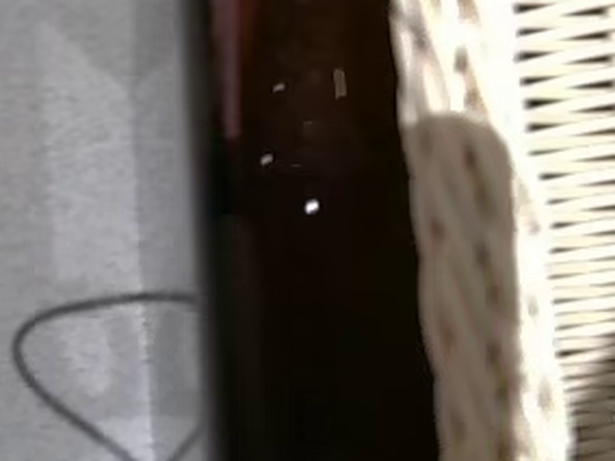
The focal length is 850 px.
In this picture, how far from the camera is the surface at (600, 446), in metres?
approximately 0.173 m
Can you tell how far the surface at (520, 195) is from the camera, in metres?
approximately 0.125 m
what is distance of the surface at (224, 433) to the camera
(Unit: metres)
approximately 0.176 m
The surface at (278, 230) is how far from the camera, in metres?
approximately 0.168 m
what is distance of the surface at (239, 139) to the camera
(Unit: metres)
approximately 0.177 m
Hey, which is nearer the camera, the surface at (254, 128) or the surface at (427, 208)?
the surface at (427, 208)
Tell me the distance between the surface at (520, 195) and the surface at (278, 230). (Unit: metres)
approximately 0.056 m
